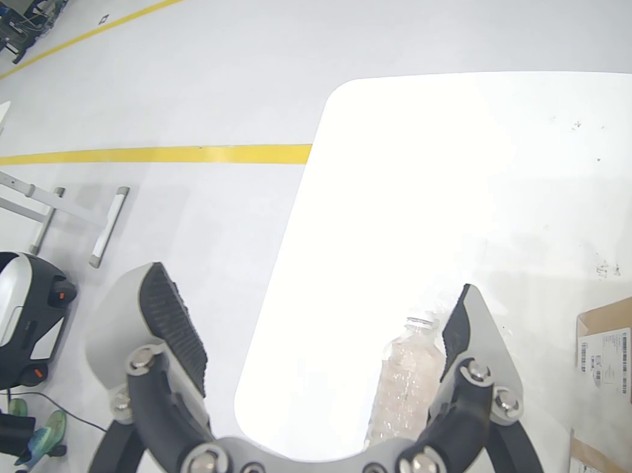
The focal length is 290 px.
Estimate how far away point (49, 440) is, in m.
1.284
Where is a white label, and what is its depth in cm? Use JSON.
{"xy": [605, 353], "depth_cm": 23.2}
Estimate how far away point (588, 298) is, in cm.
30.4
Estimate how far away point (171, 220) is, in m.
1.401
